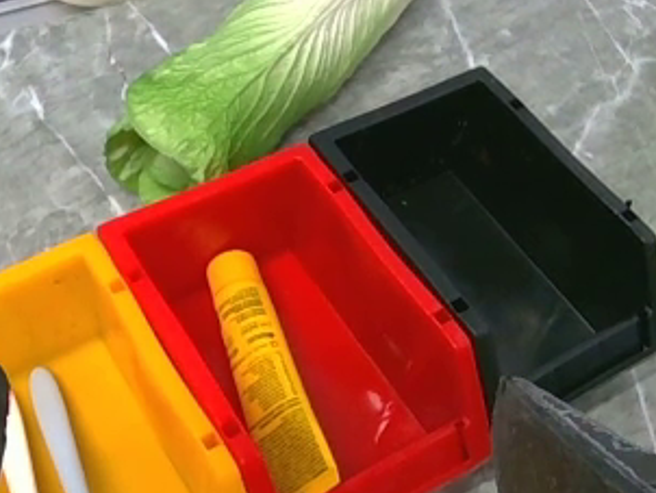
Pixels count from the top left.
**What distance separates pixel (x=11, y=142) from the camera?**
roughly 530 mm

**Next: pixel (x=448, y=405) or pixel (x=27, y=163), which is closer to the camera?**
pixel (x=448, y=405)

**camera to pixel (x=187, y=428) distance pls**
roughly 350 mm

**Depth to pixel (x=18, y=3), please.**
roughly 616 mm

